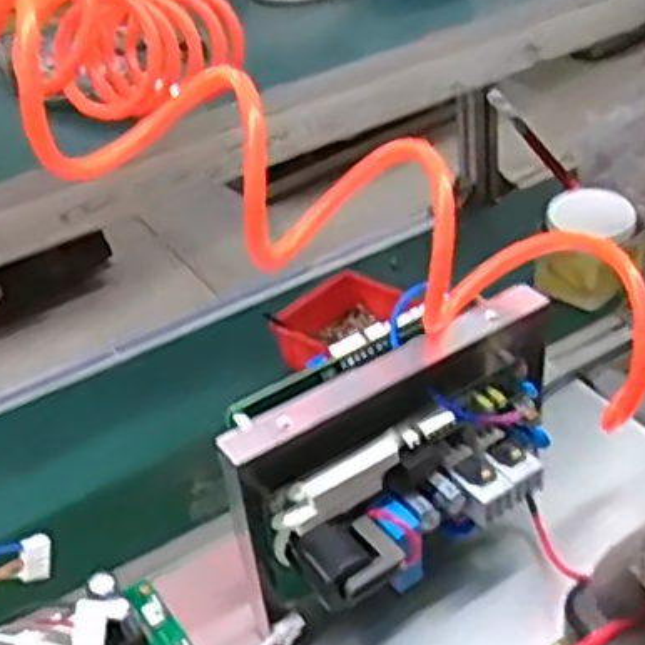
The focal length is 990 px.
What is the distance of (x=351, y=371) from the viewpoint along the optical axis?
1.550 ft

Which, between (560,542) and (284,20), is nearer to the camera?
(560,542)

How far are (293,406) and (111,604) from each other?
0.134m

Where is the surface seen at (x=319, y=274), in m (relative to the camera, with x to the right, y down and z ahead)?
(-0.003, -0.060, 1.246)

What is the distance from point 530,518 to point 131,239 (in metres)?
0.916

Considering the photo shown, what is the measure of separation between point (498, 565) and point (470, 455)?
0.092 m

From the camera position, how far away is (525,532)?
0.553m

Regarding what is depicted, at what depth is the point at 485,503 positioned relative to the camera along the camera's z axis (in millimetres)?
487

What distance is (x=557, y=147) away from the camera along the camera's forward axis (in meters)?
1.468

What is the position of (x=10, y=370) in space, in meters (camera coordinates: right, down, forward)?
(-0.411, 0.063, 1.316)

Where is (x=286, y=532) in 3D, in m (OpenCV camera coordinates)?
(-0.016, 0.097, 0.457)

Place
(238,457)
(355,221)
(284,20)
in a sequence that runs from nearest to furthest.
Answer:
(238,457)
(284,20)
(355,221)

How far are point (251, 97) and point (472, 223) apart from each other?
3.405 feet

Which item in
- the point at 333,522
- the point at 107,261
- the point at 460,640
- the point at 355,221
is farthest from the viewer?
the point at 107,261

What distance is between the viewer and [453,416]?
47.7 cm

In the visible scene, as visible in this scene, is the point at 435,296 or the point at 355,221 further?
the point at 355,221

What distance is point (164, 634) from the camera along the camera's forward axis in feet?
1.633

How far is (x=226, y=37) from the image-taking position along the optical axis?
66.4 centimetres

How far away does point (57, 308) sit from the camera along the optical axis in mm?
1340

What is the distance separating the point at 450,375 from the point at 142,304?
88.7cm

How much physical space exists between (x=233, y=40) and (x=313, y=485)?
345 mm

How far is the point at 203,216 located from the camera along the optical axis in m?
1.228
